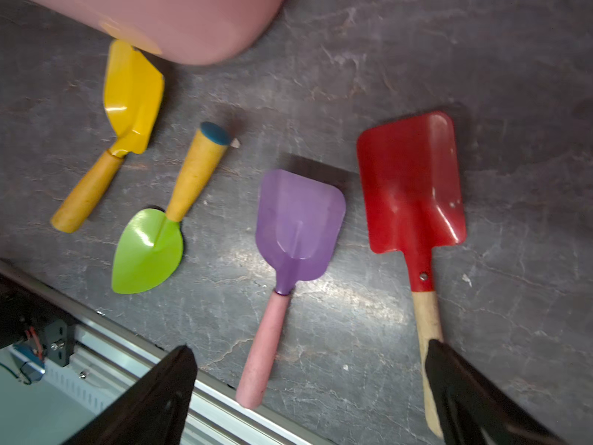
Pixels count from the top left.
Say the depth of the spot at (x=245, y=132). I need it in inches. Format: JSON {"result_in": 9.0}
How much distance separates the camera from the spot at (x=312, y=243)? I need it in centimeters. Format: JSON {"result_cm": 21.8}
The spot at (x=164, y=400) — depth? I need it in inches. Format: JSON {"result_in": 3.2}
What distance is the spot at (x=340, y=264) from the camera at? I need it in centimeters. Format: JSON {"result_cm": 21.8}
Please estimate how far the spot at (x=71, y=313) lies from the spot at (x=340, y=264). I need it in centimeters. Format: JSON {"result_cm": 37.5}
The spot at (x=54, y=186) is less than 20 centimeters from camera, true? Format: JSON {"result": false}
